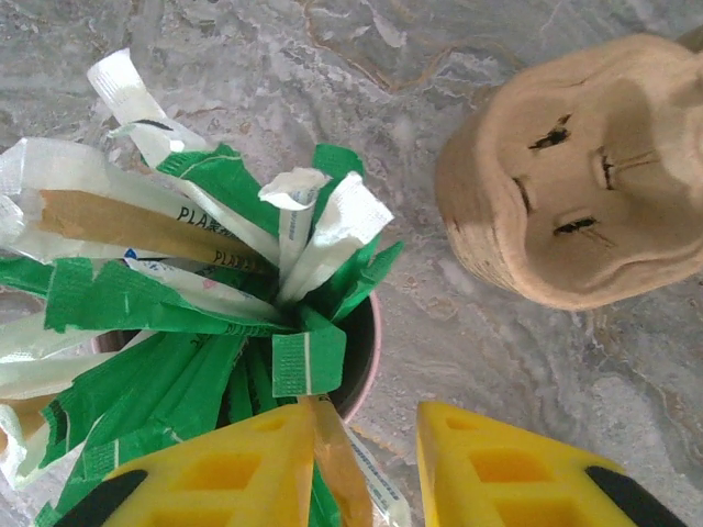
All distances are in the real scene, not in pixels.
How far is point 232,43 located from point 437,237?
198 millimetres

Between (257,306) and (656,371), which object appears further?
(656,371)

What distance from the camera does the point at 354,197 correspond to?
0.306 ft

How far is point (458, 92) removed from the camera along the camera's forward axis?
12.07 inches

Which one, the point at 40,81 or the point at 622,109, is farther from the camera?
the point at 40,81

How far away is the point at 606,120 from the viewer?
20.7 cm

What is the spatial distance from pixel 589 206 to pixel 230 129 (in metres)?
0.233

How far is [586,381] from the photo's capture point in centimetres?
32.5

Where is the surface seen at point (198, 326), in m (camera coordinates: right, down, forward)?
(-0.039, 0.015, 0.106)

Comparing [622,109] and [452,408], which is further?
[622,109]

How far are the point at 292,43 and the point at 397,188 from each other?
12.5 cm

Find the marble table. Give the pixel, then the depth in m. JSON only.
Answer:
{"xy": [527, 362], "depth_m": 0.322}

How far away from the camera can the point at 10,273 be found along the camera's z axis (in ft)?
0.358

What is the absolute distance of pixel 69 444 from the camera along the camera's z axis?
0.100 m

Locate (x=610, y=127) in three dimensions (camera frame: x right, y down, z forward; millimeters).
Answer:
(124, -67, 209)

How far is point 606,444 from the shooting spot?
0.329m

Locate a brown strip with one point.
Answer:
[333, 456]

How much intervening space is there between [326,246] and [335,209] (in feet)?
0.048

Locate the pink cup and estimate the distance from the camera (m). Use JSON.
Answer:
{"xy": [371, 349], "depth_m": 0.159}

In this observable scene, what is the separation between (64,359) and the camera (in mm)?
127
